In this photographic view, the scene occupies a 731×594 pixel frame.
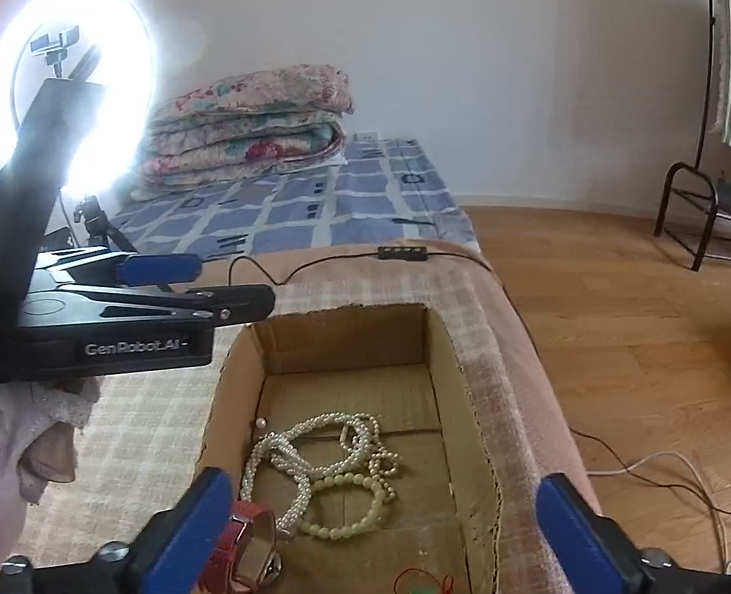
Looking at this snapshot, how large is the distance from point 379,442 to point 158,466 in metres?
0.192

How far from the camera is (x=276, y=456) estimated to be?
0.276m

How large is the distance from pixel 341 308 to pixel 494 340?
0.511 feet

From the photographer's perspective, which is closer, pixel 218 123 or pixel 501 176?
pixel 218 123

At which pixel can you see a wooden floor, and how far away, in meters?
[635,330], 0.897 meters

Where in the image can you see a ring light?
(132, 71)

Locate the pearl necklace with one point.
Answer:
(307, 453)

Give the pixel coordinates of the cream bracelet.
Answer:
[358,504]

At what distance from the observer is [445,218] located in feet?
2.315

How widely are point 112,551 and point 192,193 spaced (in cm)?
116.9

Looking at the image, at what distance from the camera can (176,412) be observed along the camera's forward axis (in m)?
0.337

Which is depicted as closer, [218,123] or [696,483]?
[696,483]

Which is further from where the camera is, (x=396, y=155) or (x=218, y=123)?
(x=396, y=155)

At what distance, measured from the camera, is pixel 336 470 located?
26.5 centimetres

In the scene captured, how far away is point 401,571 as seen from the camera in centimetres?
19.9

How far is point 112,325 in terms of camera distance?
0.357 ft

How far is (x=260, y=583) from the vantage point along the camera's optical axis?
0.191 meters

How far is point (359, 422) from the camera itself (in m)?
0.291

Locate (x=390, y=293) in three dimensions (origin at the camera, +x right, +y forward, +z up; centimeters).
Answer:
(3.0, 47.8, 0.5)

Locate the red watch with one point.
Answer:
[249,549]

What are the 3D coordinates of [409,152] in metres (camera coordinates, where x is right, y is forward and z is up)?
(0.138, 1.253, 0.482)

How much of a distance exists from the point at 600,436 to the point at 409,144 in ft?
3.767
